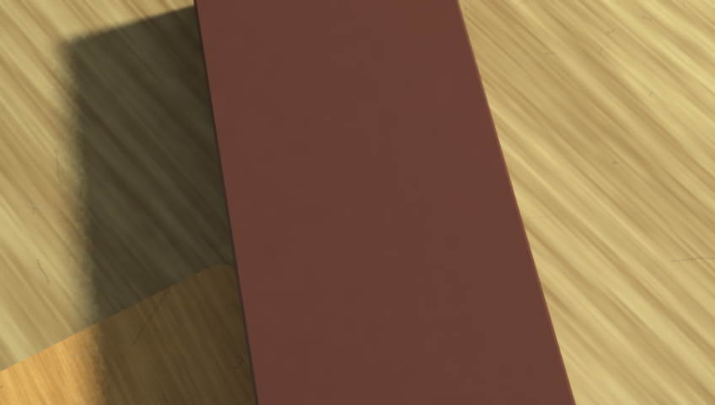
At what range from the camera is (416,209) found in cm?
30.7

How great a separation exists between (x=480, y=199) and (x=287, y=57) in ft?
0.215

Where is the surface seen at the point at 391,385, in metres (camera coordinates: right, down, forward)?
(0.008, 0.041, 0.284)

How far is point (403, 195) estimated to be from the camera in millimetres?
309

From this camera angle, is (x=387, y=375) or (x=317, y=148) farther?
(x=317, y=148)

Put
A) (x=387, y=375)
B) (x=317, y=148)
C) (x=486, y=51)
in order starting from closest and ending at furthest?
(x=387, y=375) < (x=317, y=148) < (x=486, y=51)

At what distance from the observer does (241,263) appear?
30.0 centimetres

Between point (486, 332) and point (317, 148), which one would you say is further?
point (317, 148)

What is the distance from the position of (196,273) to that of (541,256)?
0.093 m

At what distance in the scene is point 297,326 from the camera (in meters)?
0.292

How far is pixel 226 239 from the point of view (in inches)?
13.37

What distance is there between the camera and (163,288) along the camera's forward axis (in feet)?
1.089

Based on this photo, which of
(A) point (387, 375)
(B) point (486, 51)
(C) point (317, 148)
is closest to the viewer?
(A) point (387, 375)

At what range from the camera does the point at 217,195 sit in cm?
34.7

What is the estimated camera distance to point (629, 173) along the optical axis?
34.9cm

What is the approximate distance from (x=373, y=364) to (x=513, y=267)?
1.65 inches

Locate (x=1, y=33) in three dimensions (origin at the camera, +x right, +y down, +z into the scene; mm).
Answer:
(-107, -51, 376)

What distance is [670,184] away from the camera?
13.67 inches

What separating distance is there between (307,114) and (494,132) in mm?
48

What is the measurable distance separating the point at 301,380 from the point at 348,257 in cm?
3.3

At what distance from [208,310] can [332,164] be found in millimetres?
52

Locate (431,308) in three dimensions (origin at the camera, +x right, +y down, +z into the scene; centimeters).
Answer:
(1.7, 2.5, 29.4)
